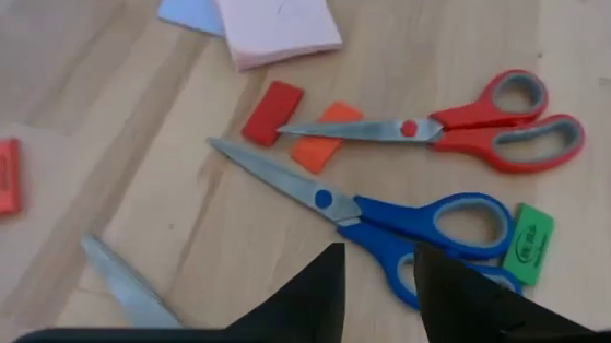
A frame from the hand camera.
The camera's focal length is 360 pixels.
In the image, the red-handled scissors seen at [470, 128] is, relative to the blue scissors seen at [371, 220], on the right.
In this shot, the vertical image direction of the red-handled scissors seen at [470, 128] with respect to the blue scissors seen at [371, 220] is up.
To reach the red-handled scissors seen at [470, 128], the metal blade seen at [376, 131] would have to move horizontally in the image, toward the right.
